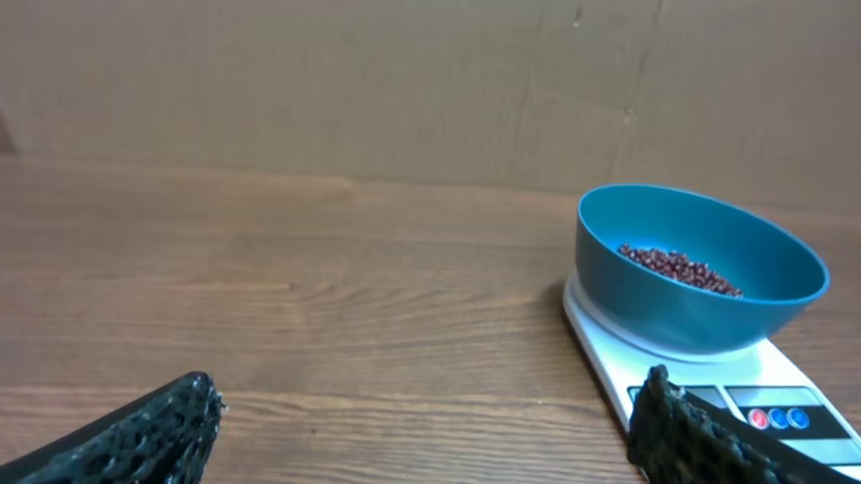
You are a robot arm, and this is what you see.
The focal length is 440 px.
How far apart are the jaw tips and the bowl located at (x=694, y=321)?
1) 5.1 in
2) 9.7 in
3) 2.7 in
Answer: 2)
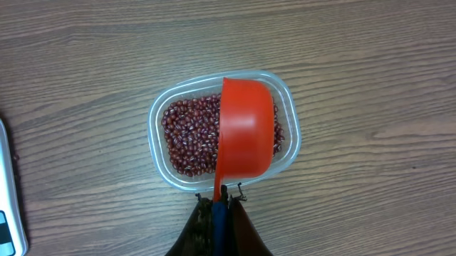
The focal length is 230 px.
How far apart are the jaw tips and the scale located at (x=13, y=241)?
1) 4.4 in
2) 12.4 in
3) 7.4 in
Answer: 2)
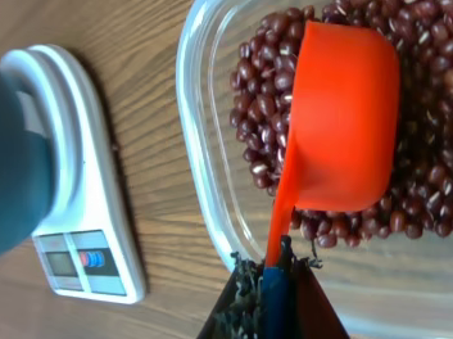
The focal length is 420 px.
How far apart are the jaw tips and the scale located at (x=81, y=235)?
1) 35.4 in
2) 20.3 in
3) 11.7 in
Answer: 3)
